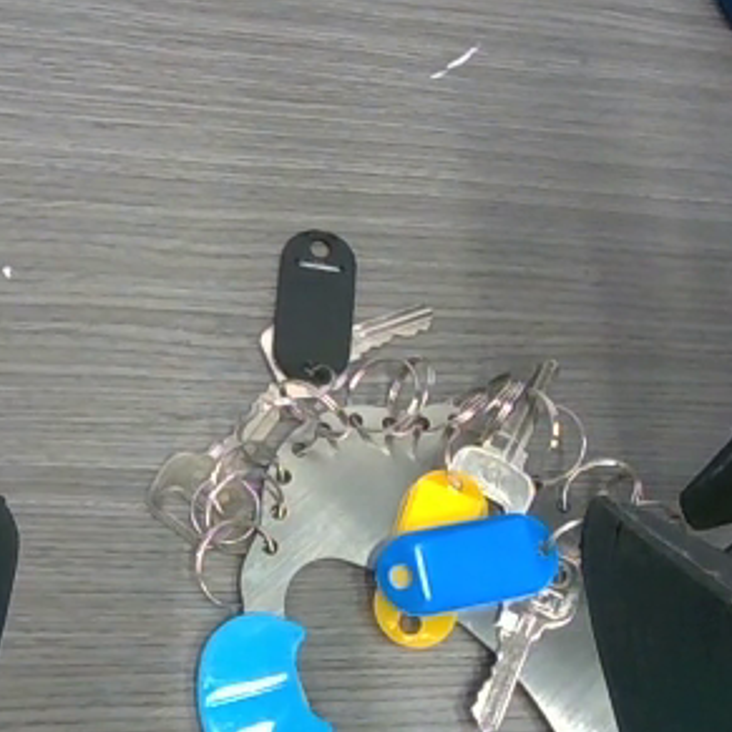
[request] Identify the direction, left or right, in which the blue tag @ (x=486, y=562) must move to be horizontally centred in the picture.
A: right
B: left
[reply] B
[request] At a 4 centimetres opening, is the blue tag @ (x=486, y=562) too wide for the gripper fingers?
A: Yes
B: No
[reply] B
